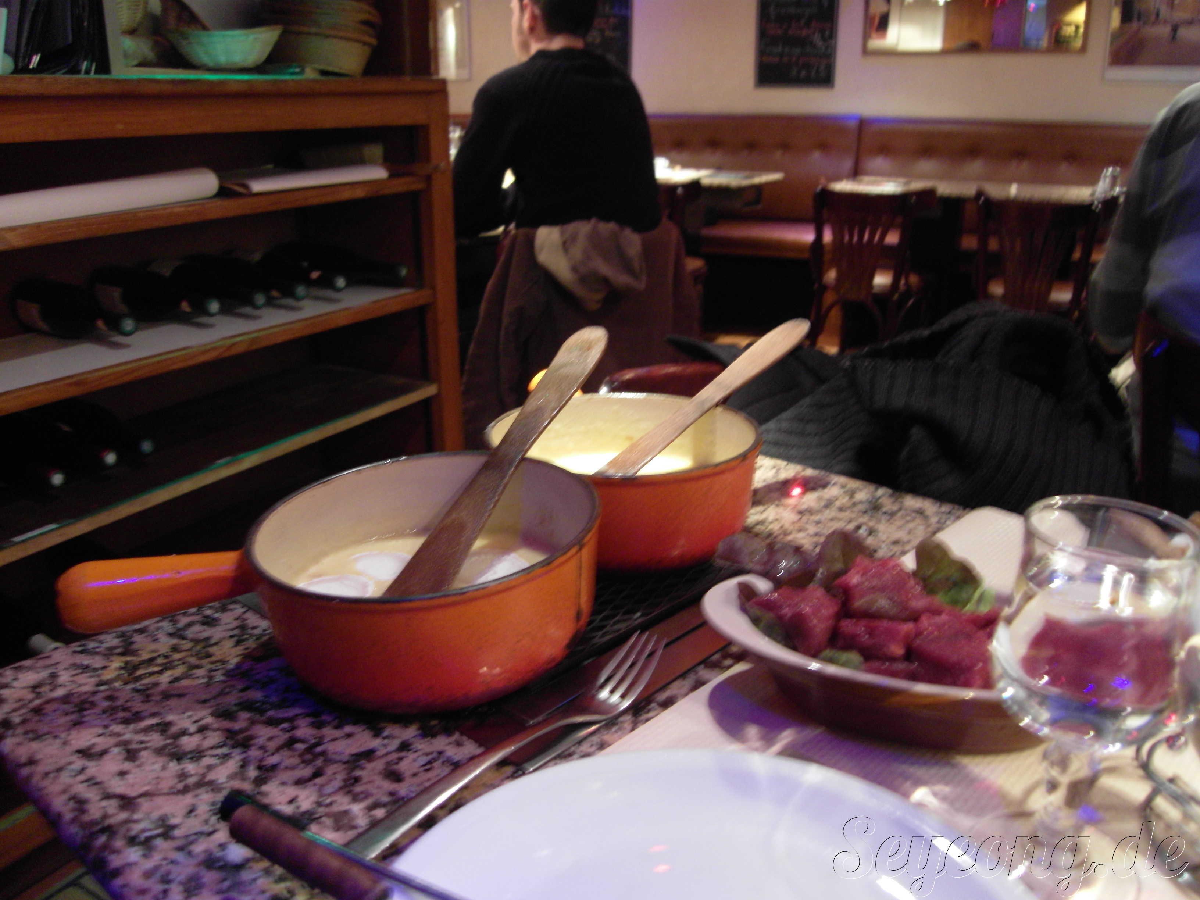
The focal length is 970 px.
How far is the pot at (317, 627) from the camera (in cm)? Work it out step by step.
Edge pixels: (57, 583), (594, 580)
Real size: about 30.2 cm
Size in the image = sqrt((594 - 57)^2 + (583 - 580)^2) = 537 px
Distance = focal length * real size / size in the image = 970 * 30.2 / 537 = 54.6 cm
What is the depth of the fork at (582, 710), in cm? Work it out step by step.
Edge pixels: (364, 857), (664, 641)
Real size: about 18.5 cm
Size in the image = sqrt((664 - 364)^2 + (857 - 641)^2) = 370 px
Distance = focal length * real size / size in the image = 970 * 18.5 / 370 = 48.5 cm
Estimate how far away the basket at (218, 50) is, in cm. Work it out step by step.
Edge pixels: (166, 37), (281, 31)
Real size: about 20.2 cm
Size in the image = sqrt((281 - 166)^2 + (37 - 31)^2) = 115 px
Distance = focal length * real size / size in the image = 970 * 20.2 / 115 = 170.4 cm
